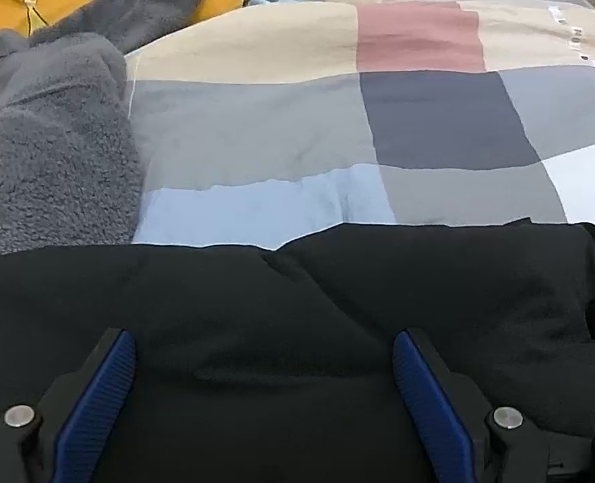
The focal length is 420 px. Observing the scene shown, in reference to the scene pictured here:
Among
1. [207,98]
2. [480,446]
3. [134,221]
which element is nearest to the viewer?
[480,446]

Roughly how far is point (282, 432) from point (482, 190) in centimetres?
31.1

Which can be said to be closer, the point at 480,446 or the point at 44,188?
the point at 480,446

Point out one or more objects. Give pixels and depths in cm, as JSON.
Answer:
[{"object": "bed", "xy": [436, 131], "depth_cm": 39.6}]

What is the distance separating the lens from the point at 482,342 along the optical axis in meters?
0.125

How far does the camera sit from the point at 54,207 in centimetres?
26.5

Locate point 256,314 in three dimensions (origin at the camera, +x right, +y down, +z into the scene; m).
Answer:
(-0.012, 0.022, 0.122)

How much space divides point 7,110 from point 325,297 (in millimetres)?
335

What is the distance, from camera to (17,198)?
0.826 ft

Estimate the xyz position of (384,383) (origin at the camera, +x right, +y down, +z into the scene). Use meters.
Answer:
(0.026, 0.042, 0.116)

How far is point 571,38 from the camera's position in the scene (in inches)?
19.76

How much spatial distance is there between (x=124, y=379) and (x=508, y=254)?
13.2 centimetres

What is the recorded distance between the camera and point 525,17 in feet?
1.691

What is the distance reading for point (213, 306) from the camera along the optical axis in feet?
0.405

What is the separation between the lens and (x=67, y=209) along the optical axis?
0.271m

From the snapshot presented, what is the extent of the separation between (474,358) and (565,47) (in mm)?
607

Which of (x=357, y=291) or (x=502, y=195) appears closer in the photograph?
(x=357, y=291)

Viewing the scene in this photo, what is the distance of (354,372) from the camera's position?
0.119m
